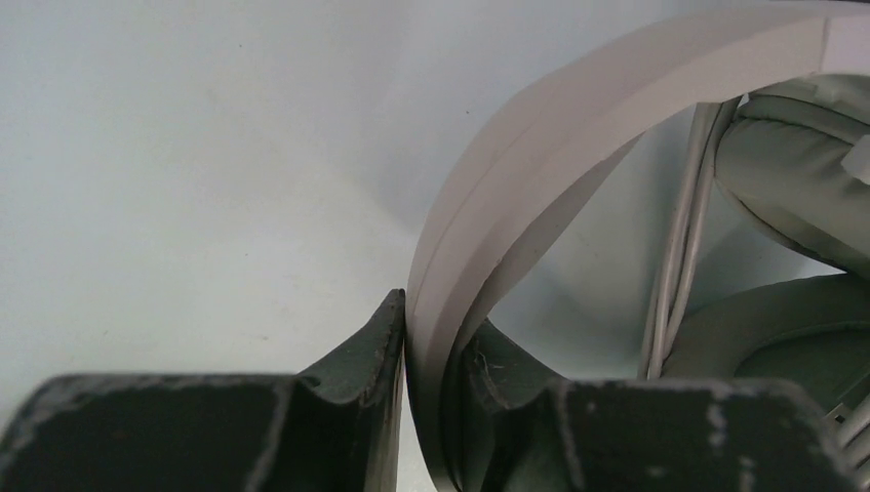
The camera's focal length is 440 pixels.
Suppose this picture is shown in a mirrored, selfie-style preview. Does the white headphones at (x=542, y=156) appear on the right or left side of the padded earcup at (x=784, y=178)?
a: right
b: left
a
Suppose the white headphones at (x=542, y=156) were placed in the padded earcup at (x=784, y=178)'s spot. Would it appear larger in the camera image than it does now?
a: no
b: yes
a
If the aim is to nudge the white headphones at (x=542, y=156) so it ends up nearer the padded earcup at (x=784, y=178), should the gripper contact the white headphones at (x=542, y=156) on its left or right side from the camera's perspective?
a: left
b: right
a
